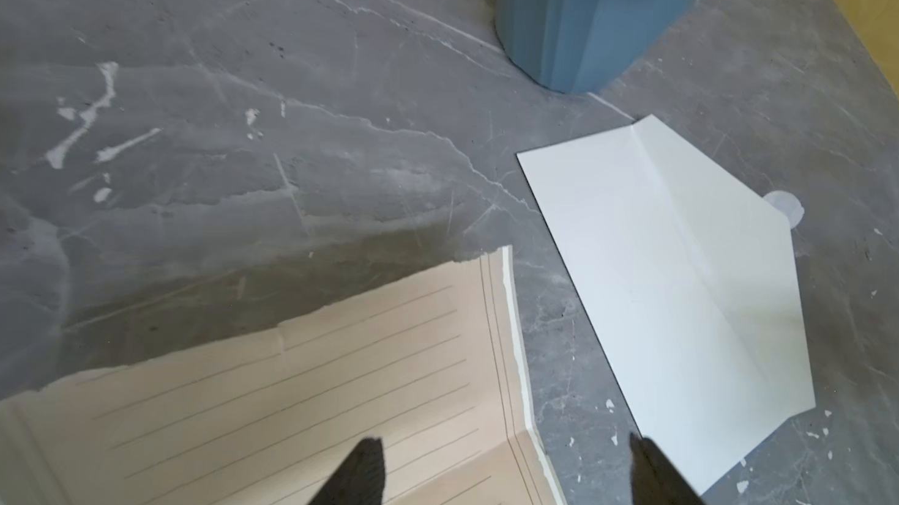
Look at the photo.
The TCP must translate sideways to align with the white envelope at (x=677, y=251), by 128 mm right.
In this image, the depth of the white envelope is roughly 294 mm.
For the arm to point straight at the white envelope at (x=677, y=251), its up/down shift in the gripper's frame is 59 mm down.
